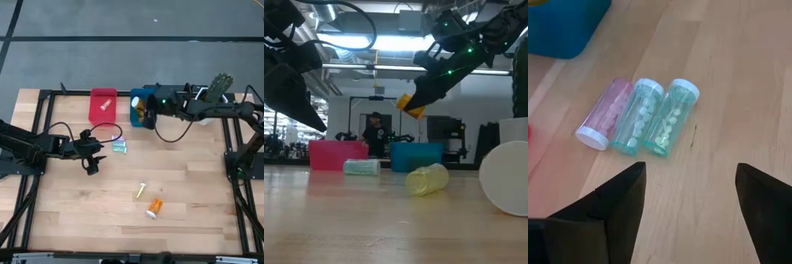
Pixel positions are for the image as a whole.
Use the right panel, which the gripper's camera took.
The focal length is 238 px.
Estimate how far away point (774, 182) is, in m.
0.083
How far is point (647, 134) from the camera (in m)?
0.193
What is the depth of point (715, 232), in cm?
16.8
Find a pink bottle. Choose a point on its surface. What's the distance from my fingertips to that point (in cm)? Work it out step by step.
Where the fingertips would meet: at (692, 176), depth ≈ 11.0 cm
Pink bottle: at (603, 116), depth ≈ 19.6 cm
Forward = object depth - fingertip depth = 19.6 - 11.0 = 8.6 cm
Right of the fingertips ≈ -6.5 cm
Down from the fingertips ≈ -3.4 cm
Distance = √(forward² + right² + down²) = √(8.6² + (-6.5)² + (-3.4)²) = 11.3 cm
